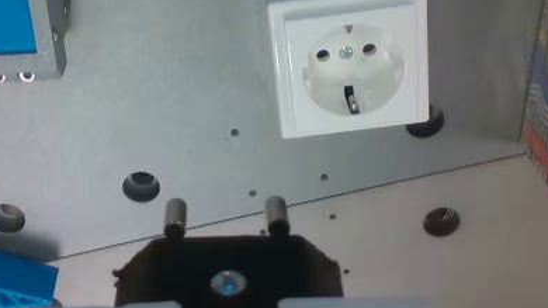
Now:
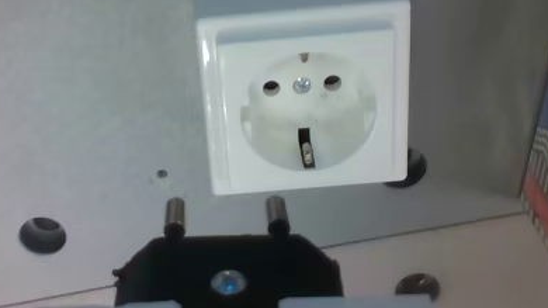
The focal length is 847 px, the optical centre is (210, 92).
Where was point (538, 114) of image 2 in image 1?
[531, 73]
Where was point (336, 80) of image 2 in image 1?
[372, 48]
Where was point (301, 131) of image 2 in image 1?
[346, 88]
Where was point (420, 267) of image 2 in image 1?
[443, 203]
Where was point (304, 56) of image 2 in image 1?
[348, 28]
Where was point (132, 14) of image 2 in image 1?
[211, 6]
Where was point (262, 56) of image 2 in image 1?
[317, 29]
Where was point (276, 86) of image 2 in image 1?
[326, 54]
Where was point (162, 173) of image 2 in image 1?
[234, 132]
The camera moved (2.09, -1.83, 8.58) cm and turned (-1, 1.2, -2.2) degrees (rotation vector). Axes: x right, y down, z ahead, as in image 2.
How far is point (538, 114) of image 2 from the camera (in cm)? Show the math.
Same point in image 1: (531, 73)
Lens distortion: small
Corrected for the turn = (531, 73) rotated by (1, -1.2, 2.2) degrees = (512, 70)
Disparity in y = 70 − 114 = -44 px
Pixels from centre = 70 − 92 = -22 px
Depth = (focal length × move down − pixels from centre × move ahead) / disparity = (847 × (-1.83) − (-22) × 8.58) / (-44) = (-1550.01 − (-188.76)) / (-44) = -1361.25 / (-44) = 30.9 cm
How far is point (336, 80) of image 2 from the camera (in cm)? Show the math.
Same point in image 1: (372, 48)
Lens distortion: small
Corrected for the turn = (372, 48) rotated by (1, -1.2, 2.2) degrees = (356, 39)
Disparity in y = 39 − 80 = -41 px
Pixels from centre = 39 − 92 = -53 px
Depth = (focal length × move down − pixels from centre × move ahead) / disparity = (847 × (-1.83) − (-53) × 8.58) / (-41) = (-1550.01 − (-454.74)) / (-41) = -1095.27 / (-41) = 26.7 cm
